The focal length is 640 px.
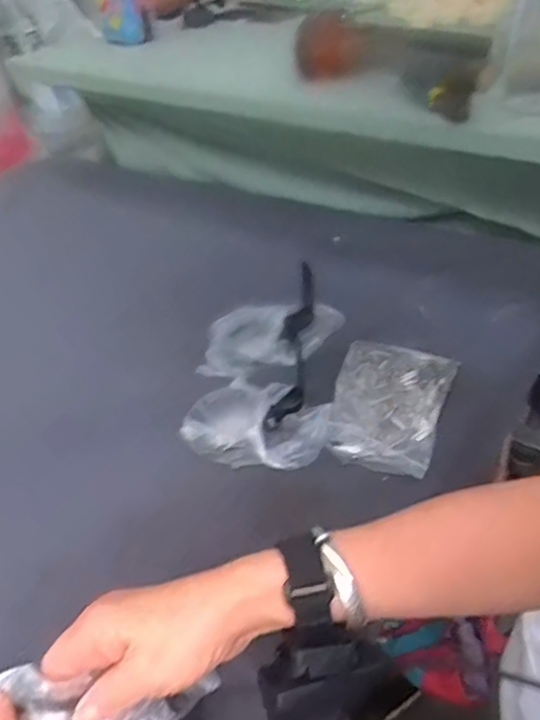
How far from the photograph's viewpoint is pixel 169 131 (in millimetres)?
1077

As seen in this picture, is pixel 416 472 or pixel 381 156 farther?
pixel 381 156

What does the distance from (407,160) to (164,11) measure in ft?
3.28

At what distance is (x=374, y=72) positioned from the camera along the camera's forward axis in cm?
71.7

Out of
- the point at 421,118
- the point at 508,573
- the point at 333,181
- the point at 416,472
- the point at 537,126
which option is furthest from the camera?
the point at 333,181

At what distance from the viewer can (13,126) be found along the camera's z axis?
2.19 metres

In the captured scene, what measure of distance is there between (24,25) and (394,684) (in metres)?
2.38

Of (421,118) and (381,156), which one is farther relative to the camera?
(381,156)

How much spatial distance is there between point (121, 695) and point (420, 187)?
0.71m

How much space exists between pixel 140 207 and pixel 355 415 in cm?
57.1

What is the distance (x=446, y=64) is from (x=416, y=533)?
0.48 meters

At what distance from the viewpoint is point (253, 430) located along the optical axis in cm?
55.0

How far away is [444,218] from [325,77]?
0.845ft

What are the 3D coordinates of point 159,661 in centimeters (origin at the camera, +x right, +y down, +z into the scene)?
(-5.6, 15.4, 32.4)

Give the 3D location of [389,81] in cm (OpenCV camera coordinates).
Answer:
(12.9, -30.3, 70.4)

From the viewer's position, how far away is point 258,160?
101.7 cm

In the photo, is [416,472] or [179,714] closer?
[179,714]

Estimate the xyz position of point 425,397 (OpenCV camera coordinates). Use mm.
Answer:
(143, 35, 589)

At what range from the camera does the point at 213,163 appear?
42.64 inches

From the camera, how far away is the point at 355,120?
791 mm

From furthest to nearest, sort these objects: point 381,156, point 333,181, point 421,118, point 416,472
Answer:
1. point 333,181
2. point 381,156
3. point 421,118
4. point 416,472

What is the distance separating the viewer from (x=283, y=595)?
0.34 m

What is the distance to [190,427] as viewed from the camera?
0.56 meters
